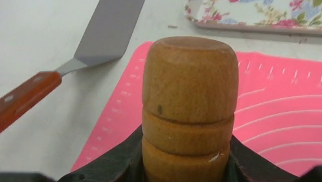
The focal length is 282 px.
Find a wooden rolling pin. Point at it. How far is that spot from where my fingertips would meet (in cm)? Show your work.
Where the fingertips would meet: pixel (183, 127), depth ≈ 14.9 cm
Wooden rolling pin: pixel (189, 93), depth ≈ 7.2 cm
Ahead = object depth − fingertip depth = 7.2 − 14.9 = -7.7 cm
Right of the fingertips ≈ 0.3 cm
Down from the fingertips ≈ -1.8 cm
Distance = √(ahead² + right² + down²) = √((-7.7)² + 0.3² + (-1.8)²) = 7.9 cm
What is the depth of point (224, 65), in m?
0.074
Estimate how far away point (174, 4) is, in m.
0.303
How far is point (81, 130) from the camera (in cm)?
26.1
